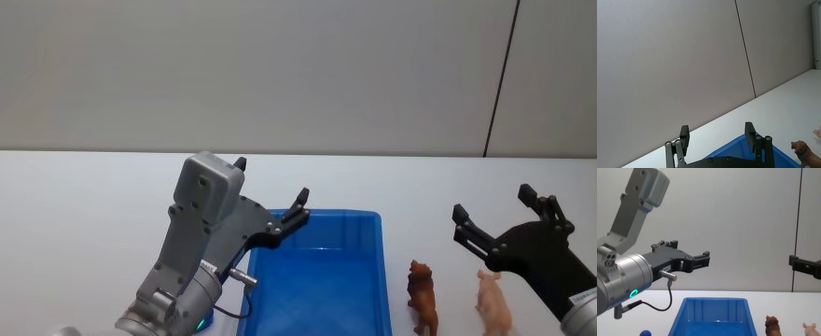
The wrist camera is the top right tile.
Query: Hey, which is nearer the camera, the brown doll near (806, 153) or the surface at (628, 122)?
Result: The brown doll near (806, 153), by the look of it.
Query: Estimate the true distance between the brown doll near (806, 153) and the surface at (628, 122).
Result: Roughly 52.0 cm in a straight line.
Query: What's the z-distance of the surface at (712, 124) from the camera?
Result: It's roughly 57.4 cm from the lens.
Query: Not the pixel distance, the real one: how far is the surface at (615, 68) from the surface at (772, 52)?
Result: Estimated: 65.8 cm.
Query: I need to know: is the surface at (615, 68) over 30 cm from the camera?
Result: yep
